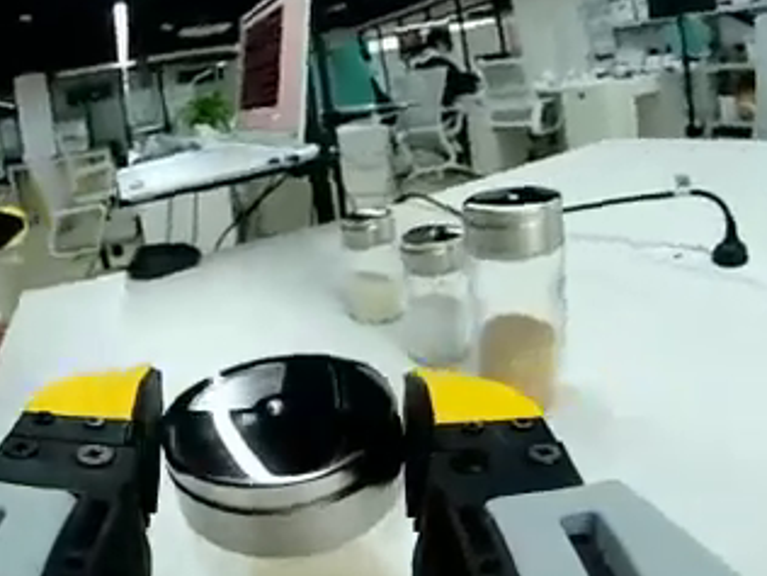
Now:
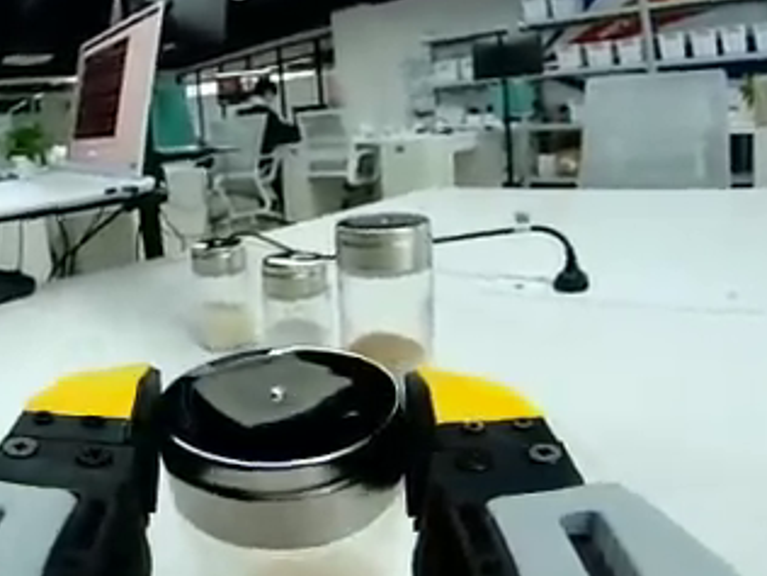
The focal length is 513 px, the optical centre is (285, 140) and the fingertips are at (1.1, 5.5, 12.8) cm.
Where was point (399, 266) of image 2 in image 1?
[526, 247]
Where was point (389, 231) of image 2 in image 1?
[519, 208]
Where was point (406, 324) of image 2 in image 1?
[538, 306]
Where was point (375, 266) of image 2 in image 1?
[501, 247]
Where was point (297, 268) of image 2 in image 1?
[434, 245]
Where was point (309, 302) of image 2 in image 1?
[449, 278]
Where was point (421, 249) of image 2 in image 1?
[551, 228]
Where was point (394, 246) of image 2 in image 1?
[520, 228]
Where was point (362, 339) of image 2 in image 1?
[494, 320]
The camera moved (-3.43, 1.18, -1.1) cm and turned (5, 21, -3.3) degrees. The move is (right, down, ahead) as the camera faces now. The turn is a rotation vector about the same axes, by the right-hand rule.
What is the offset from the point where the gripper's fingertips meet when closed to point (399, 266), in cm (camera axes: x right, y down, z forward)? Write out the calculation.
Same point in image 1: (526, 247)
Lens distortion: too large to triangulate
Estimated depth ≈ 26.4 cm
Right of the camera ≈ 6.1 cm
Down from the camera ≈ 6.7 cm
Offset = (right, down, depth) - fingertips = (6.1, 6.7, 26.4) - (1.1, 5.5, 12.8) = (5.0, 1.2, 13.6) cm
Is that point where the fingertips would close? no
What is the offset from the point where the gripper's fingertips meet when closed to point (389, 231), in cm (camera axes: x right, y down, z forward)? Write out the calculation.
Same point in image 1: (519, 208)
Lens distortion: too large to triangulate
Estimated depth ≈ 26.5 cm
Right of the camera ≈ 5.5 cm
Down from the camera ≈ 4.8 cm
Offset = (right, down, depth) - fingertips = (5.5, 4.8, 26.5) - (1.1, 5.5, 12.8) = (4.4, -0.7, 13.7) cm
Is that point where the fingertips would close? no
